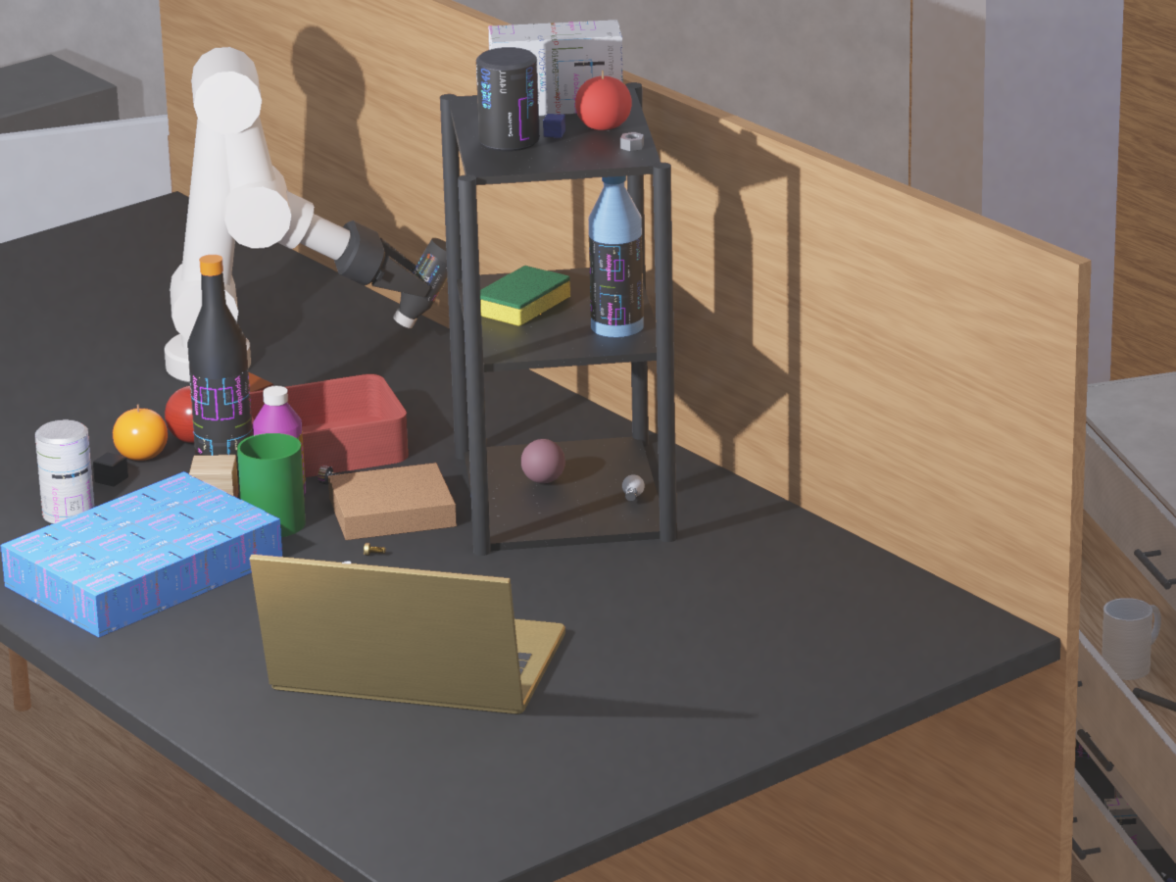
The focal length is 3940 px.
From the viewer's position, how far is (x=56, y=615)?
478.6cm

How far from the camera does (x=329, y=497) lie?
199.00 inches

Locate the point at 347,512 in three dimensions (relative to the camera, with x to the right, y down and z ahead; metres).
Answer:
(-0.302, 0.089, 4.949)

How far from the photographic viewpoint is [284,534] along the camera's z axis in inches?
195.39

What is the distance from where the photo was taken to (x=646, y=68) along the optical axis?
23.812ft

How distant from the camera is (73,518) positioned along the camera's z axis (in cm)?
489.4

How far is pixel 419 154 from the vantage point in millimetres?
5471

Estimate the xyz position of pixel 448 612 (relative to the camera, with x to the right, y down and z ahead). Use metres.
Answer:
(-0.158, 0.195, 4.468)

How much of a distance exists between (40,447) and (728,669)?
3.137ft

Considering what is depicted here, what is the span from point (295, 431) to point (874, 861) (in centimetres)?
93.1

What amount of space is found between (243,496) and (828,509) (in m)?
0.74

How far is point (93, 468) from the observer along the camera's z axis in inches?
201.19

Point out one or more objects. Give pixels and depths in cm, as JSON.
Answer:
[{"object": "bulb", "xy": [632, 487], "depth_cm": 499.7}, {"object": "cube", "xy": [554, 125], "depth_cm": 480.5}]

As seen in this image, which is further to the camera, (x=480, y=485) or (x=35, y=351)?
(x=35, y=351)

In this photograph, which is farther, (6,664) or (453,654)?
(6,664)

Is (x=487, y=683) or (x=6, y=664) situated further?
(x=6, y=664)

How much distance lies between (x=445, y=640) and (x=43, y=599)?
587 mm

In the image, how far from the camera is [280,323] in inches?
219.27
